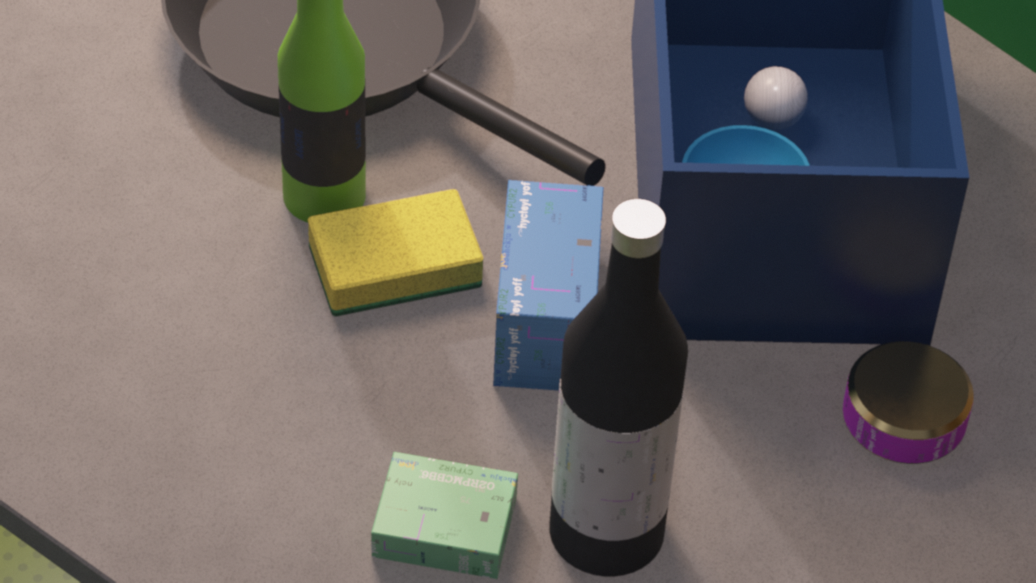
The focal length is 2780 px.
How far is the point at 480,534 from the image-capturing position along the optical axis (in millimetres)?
1784

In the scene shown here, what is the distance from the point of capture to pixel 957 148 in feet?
5.996

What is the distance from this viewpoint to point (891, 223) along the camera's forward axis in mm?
1843

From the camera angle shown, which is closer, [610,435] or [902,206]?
[610,435]

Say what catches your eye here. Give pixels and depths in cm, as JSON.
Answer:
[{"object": "ball", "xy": [775, 98], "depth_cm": 203.3}, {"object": "sponge", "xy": [395, 252], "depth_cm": 193.5}]

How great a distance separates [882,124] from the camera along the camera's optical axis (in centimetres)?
207.5

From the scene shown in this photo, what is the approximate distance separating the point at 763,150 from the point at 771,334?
0.167m

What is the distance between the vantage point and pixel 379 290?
1.927 m

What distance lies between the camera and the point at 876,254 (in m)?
1.867

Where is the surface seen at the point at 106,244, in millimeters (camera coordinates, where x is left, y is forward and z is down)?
(292, 1972, -34)

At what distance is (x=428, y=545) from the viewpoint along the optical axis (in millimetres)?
1780

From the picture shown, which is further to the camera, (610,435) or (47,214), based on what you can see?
(47,214)

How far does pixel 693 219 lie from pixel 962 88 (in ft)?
1.192

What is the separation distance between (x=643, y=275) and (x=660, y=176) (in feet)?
0.737

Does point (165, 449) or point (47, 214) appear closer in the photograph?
point (165, 449)

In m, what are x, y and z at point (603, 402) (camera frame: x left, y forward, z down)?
(-0.051, 1.667, 0.066)

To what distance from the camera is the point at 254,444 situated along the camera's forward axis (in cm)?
185.9

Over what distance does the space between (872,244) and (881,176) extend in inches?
2.60
